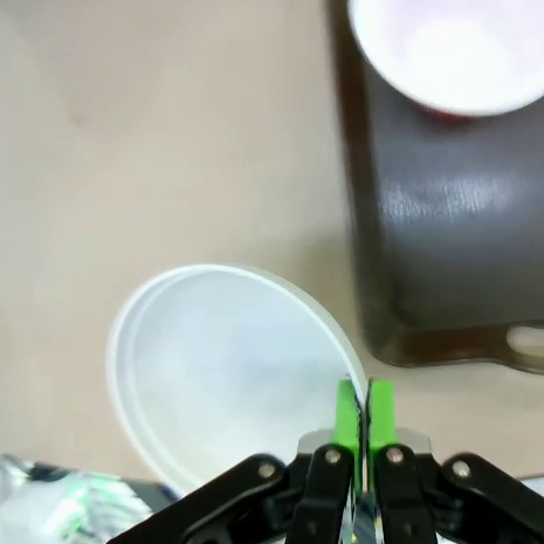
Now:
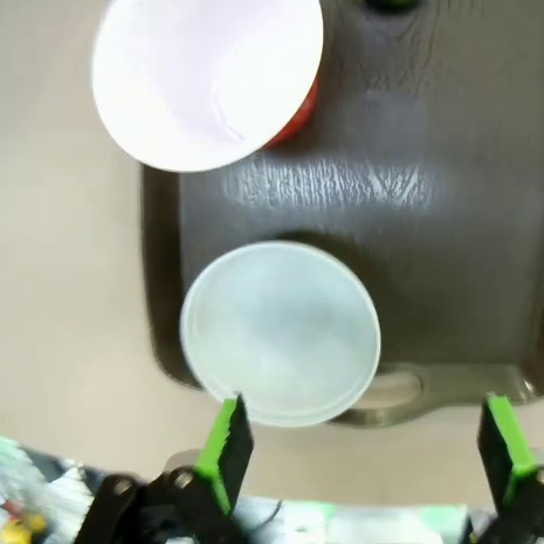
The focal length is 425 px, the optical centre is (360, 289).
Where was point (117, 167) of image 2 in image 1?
[297, 157]
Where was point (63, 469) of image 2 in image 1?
hidden
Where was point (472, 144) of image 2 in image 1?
out of view
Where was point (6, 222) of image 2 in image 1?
[152, 234]
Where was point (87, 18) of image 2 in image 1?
[232, 18]
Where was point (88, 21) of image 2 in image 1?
[234, 21]
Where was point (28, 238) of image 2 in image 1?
[185, 245]
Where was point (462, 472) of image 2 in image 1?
out of view
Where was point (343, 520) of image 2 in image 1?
hidden
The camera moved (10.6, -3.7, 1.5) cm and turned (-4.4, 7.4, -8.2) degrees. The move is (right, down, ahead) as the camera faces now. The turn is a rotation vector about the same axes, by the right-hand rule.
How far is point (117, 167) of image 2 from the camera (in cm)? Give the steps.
In image 1: (297, 157)
Lens distortion: too large to triangulate
Depth ≈ 25.8 cm
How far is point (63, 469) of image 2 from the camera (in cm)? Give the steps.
In image 1: hidden, so can't triangulate
Depth ≈ 52.4 cm
